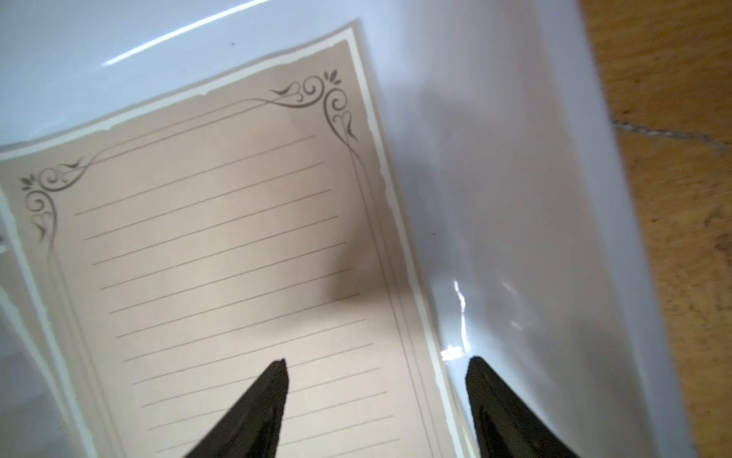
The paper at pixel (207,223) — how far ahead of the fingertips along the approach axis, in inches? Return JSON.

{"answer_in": 1.8}

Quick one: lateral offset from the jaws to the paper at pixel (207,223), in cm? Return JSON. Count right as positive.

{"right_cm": -7.9}

